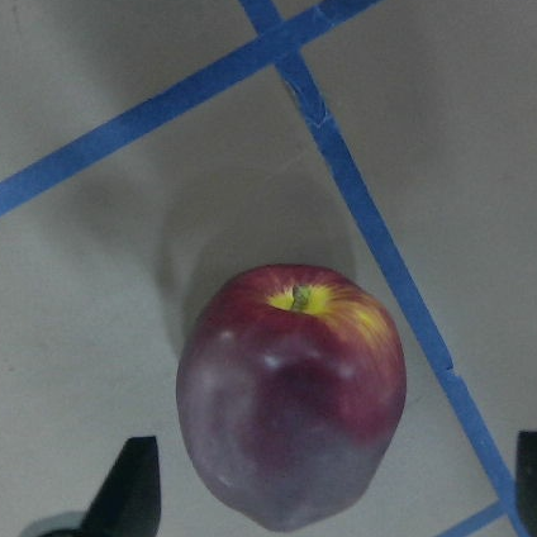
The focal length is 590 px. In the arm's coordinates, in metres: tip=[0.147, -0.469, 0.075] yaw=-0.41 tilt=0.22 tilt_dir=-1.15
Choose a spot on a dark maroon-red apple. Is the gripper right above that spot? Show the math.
Dark maroon-red apple: pixel (291, 385)
Going straight down, the gripper lands at: (316, 402)
Error right in the image ≈ -0.007 m
Error up in the image ≈ 0.006 m
Image right, in the arm's axes = (cos(yaw), sin(yaw)) = (cos(-0.41), sin(-0.41)) = (0.917, -0.399)
Image up, in the arm's axes = (-sin(yaw), cos(yaw)) = (0.399, 0.917)
Move = error right · image right + error up · image up = -0.007 · (0.917, -0.399) + 0.006 · (0.399, 0.917) = (-0.004, 0.008) m
Target = tip + move = (0.147, -0.469) + (-0.004, 0.008) = (0.143, -0.461) m
Length of the move = √((-0.004)² + 0.008²) = 0.009 m
Lined up (within 0.02 m)? 0.009 < 0.02, so yes
